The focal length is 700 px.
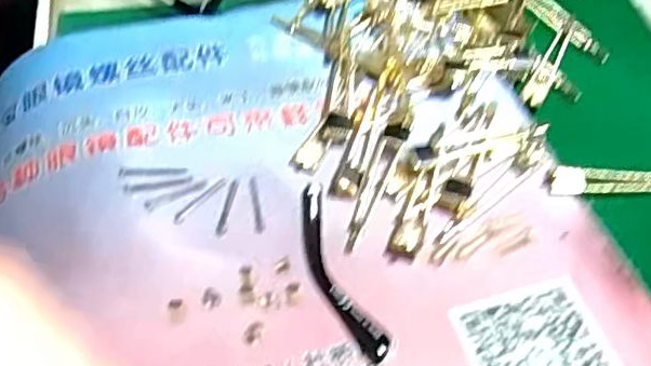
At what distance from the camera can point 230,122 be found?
0.295 meters

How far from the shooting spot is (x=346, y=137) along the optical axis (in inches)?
11.58

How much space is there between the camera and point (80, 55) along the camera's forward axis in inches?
12.43

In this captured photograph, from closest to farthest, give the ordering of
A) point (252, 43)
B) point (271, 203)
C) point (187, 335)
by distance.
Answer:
point (187, 335), point (271, 203), point (252, 43)

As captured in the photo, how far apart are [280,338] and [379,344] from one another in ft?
0.112

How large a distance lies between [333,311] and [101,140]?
0.379ft

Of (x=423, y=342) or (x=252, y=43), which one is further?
(x=252, y=43)

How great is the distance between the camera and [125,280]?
0.814ft

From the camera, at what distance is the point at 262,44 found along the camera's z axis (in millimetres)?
328

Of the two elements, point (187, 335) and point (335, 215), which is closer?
point (187, 335)

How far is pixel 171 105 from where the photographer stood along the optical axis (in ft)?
0.980

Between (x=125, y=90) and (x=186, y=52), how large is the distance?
0.105 ft

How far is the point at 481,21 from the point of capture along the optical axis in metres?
0.343

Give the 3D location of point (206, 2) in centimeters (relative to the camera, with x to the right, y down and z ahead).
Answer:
(-5.8, -8.7, 33.7)

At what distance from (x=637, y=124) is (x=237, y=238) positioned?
184 millimetres

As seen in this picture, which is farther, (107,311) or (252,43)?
(252,43)

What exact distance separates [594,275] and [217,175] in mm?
148

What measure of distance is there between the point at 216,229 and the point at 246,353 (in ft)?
0.165

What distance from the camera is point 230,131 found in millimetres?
294

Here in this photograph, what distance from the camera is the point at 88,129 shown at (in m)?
0.288

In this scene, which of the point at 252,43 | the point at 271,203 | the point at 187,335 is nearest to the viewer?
the point at 187,335

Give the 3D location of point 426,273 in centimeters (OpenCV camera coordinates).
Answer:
(3.8, 3.4, 26.4)

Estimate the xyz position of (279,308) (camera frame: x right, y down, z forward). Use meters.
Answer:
(-0.016, 0.045, 0.251)
